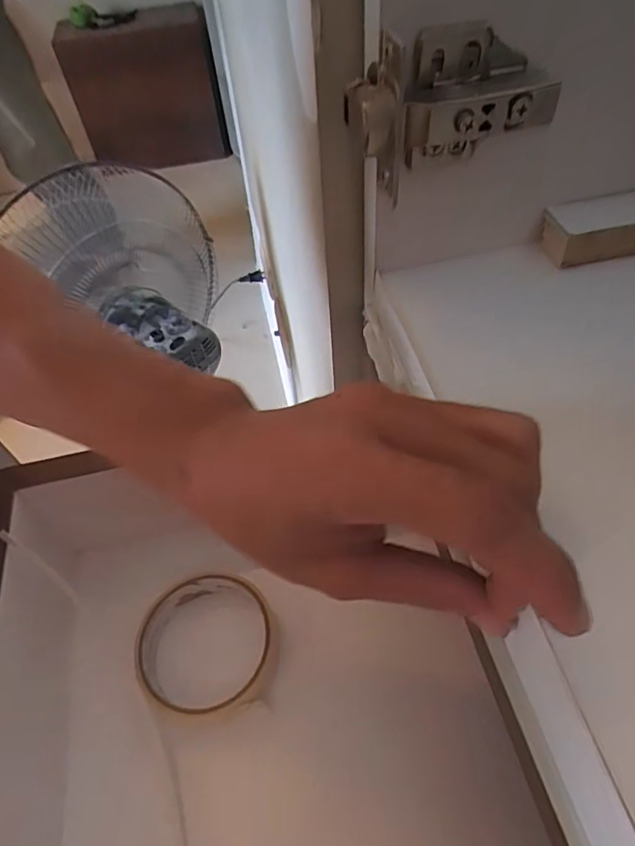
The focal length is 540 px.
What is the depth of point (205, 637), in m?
0.33
